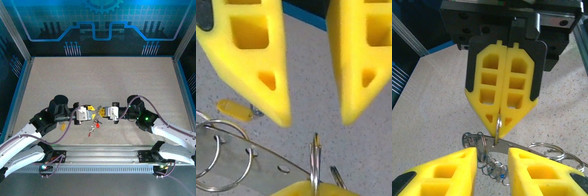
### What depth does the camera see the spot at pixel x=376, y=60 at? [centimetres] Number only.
9

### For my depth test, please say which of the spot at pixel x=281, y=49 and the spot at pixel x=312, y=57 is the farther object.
spot at pixel x=312, y=57

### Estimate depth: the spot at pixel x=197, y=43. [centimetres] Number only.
45

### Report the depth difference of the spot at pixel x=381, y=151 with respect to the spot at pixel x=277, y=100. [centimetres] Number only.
38

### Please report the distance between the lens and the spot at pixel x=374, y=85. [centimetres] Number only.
9

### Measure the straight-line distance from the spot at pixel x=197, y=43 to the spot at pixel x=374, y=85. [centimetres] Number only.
41

